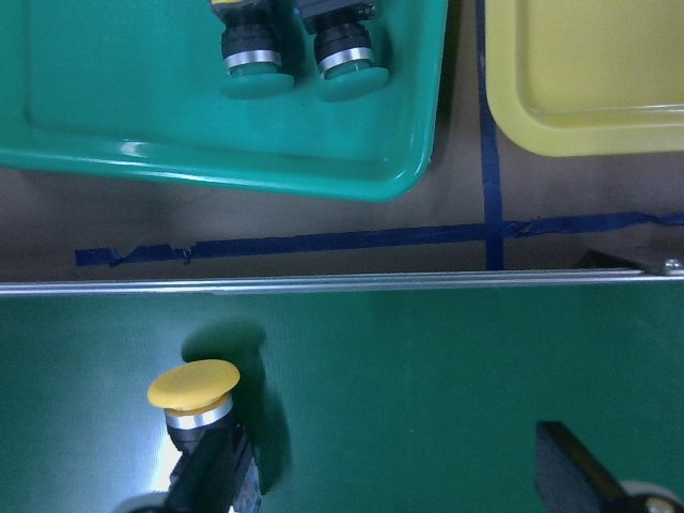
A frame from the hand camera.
Out of point (x=246, y=43) and point (x=311, y=144), which one is the farther away?
A. point (x=246, y=43) B. point (x=311, y=144)
B
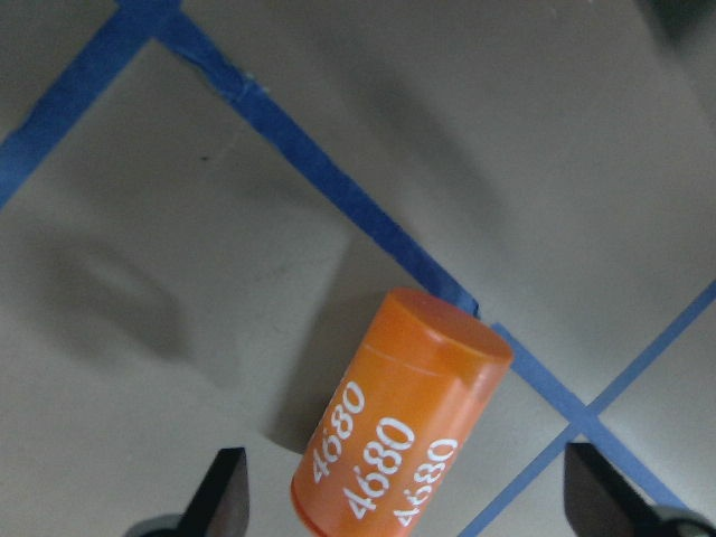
Out of point (x=501, y=318) and point (x=329, y=203), which one is the farther away?
A. point (x=501, y=318) B. point (x=329, y=203)
A
